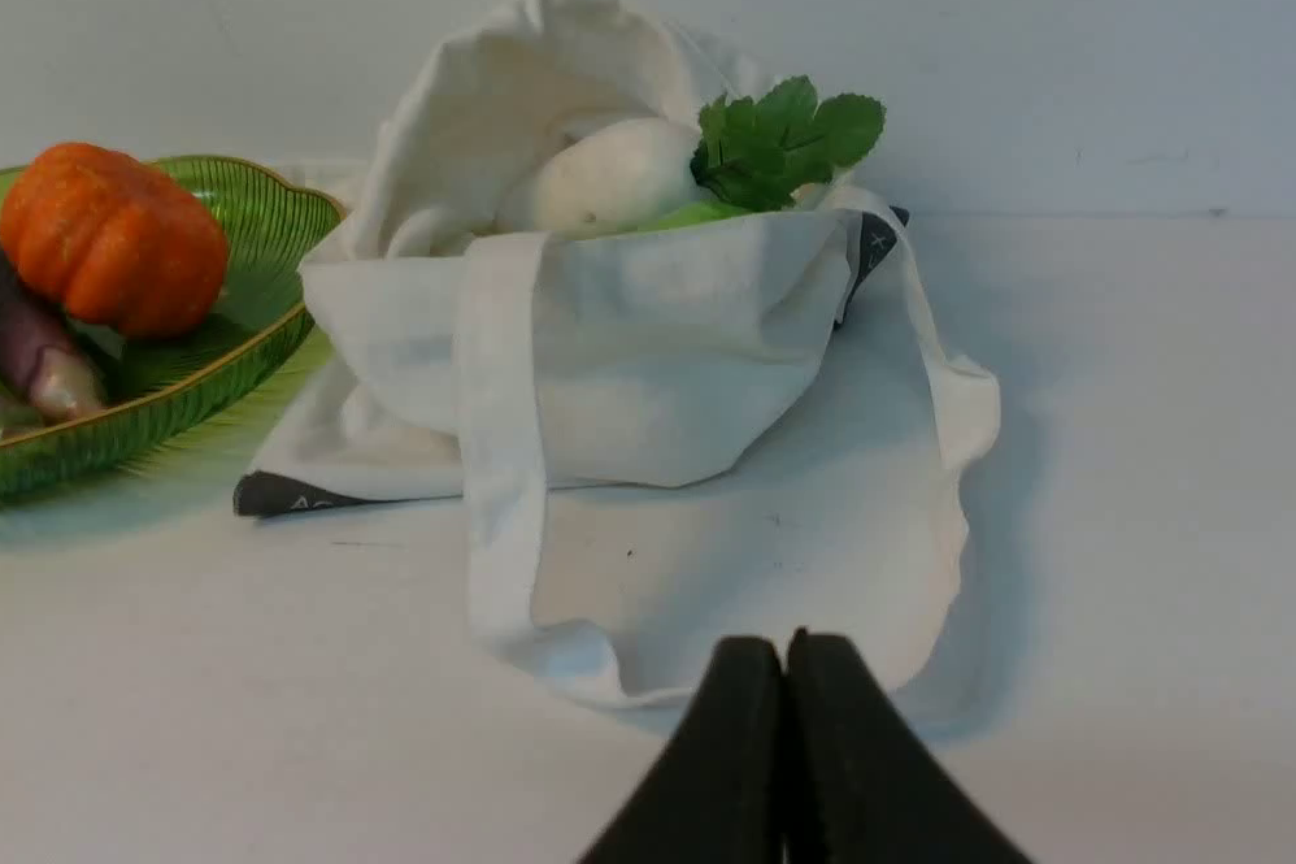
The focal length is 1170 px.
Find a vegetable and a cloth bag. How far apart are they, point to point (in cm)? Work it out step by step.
Vegetable: at (112, 238), depth: about 43.3 cm
Cloth bag: at (498, 346), depth: about 31.5 cm
Offset across the image: about 17.0 cm
Depth offset = 43.3 - 31.5 = 11.8 cm
Total distance = sqrt(offset across the image^2 + depth offset^2) = sqrt(17.0^2 + 11.8^2) = 20.7 cm
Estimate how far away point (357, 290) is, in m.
0.375
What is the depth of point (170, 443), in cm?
42.2
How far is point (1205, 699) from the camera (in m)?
0.313
